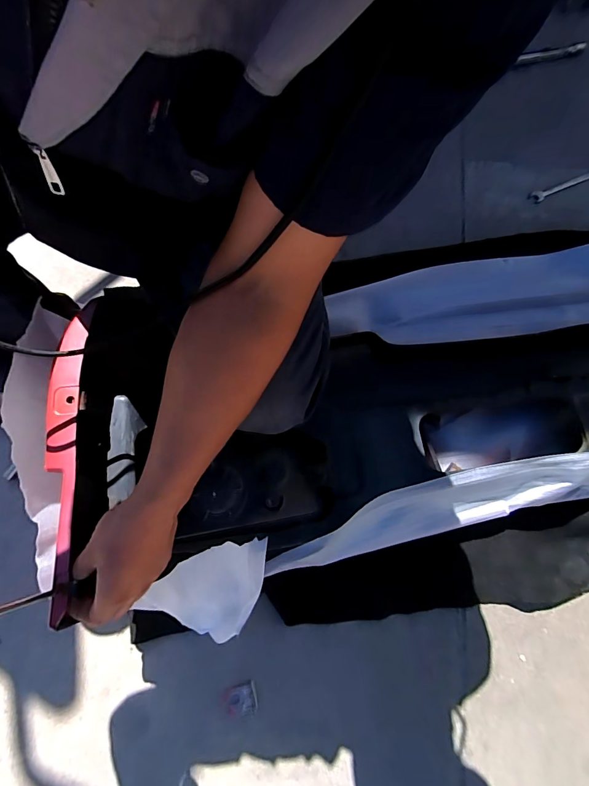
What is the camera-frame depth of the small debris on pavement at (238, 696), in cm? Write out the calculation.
Opposite edges: (242, 682), (241, 716)
True span across the line of sight ≈ 4.9 cm
Apparent span = √((242 − 241)² + (716 − 682)²) = 34 px
Focal length ≈ 380 px
Depth = focal length × true span ÷ apparent span = 380 × 4.9 ÷ 34 = 54.8 cm
